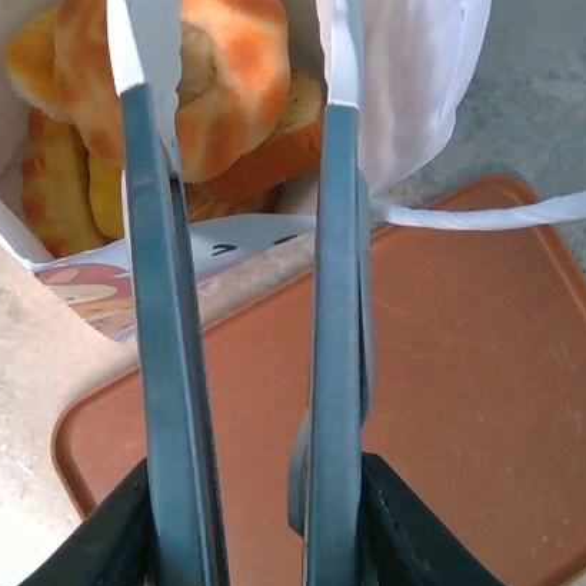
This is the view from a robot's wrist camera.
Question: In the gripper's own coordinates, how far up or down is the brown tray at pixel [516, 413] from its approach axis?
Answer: 18.4 centimetres down

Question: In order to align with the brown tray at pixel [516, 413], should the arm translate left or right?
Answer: right

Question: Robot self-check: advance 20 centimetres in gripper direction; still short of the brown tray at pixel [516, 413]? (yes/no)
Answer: yes

